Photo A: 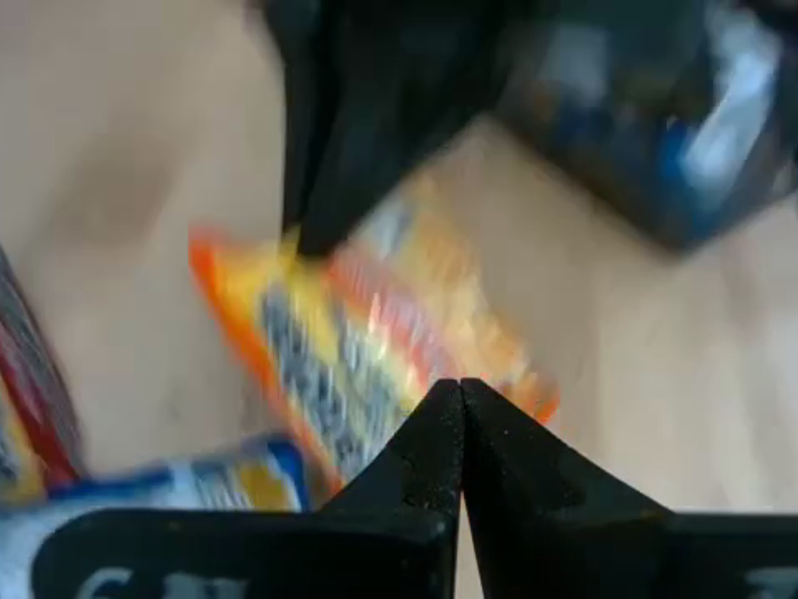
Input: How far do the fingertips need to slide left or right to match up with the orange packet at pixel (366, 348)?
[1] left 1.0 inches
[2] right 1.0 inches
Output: 1
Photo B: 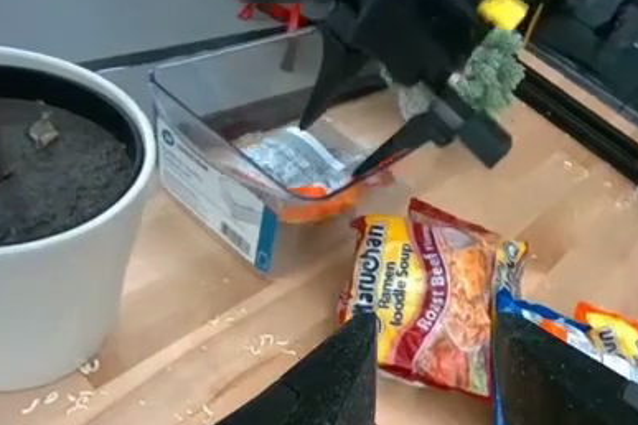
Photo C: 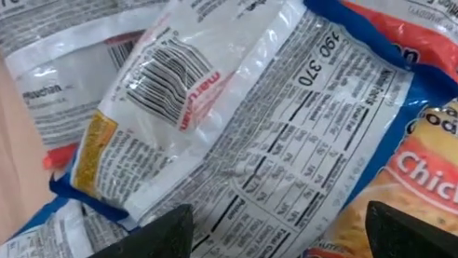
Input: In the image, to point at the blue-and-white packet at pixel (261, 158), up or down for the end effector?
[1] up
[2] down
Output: 1
